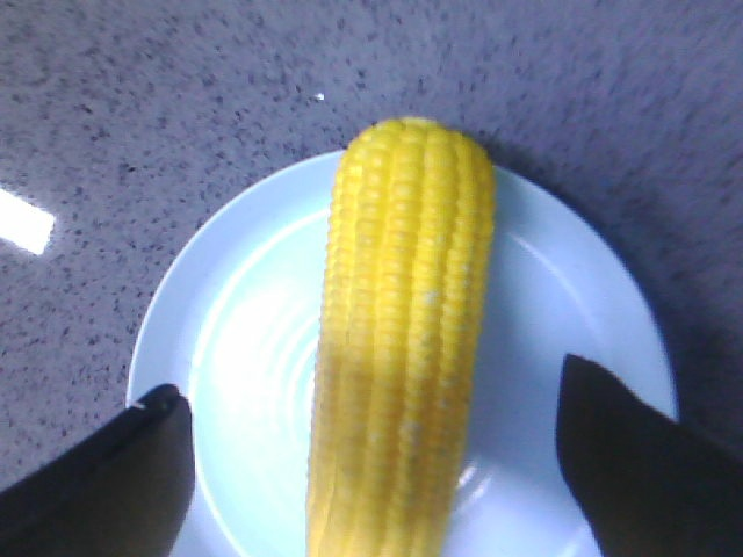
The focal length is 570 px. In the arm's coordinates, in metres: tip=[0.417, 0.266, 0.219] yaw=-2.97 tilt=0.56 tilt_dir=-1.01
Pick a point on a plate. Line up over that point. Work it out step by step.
Plate: pixel (228, 333)
Going straight down, the gripper lands at: (414, 405)
Gap right in the picture ≈ -0.078 m
Gap up in the picture ≈ 0.024 m
Picture right, in the arm's axes = (cos(yaw), sin(yaw)) = (cos(-2.97), sin(-2.97)) = (-0.985, -0.171)
Picture up, in the arm's axes = (-sin(yaw), cos(yaw)) = (0.171, -0.985)
Move = gap right × picture right + gap up × picture up = -0.078 × (-0.985, -0.171) + 0.024 × (0.171, -0.985) = (0.081, -0.010) m
New position = tip + move = (0.417, 0.266) + (0.081, -0.010) = (0.498, 0.256) m
Distance to move = √(0.081² + (-0.010)²) = 0.082 m
Lined up already (within 0.02 m)? 0.082 ≥ 0.02, so no
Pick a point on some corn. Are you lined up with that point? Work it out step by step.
Corn: pixel (413, 192)
Going straight down, the gripper lands at: (414, 405)
Gap right in the picture ≈ 0.004 m
Gap up in the picture ≈ 0.056 m
Picture right, in the arm's axes = (cos(yaw), sin(yaw)) = (cos(-2.97), sin(-2.97)) = (-0.985, -0.171)
Picture up, in the arm's axes = (-sin(yaw), cos(yaw)) = (0.171, -0.985)
Move = gap right × picture right + gap up × picture up = 0.004 × (-0.985, -0.171) + 0.056 × (0.171, -0.985) = (0.006, -0.056) m
New position = tip + move = (0.417, 0.266) + (0.006, -0.056) = (0.423, 0.210) m
Distance to move = √(0.006² + (-0.056)²) = 0.056 m
Lined up (within 0.02 m)? 0.056 ≥ 0.02, so no
